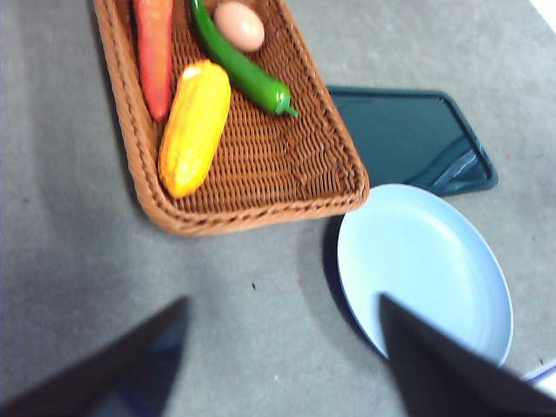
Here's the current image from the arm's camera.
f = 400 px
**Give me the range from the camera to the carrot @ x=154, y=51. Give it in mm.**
353

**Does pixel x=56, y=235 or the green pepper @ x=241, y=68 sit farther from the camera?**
green pepper @ x=241, y=68

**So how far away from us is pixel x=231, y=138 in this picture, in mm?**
386

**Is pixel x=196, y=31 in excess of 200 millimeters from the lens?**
yep

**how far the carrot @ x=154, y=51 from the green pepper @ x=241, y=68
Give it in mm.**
85

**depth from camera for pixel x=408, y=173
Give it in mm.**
475

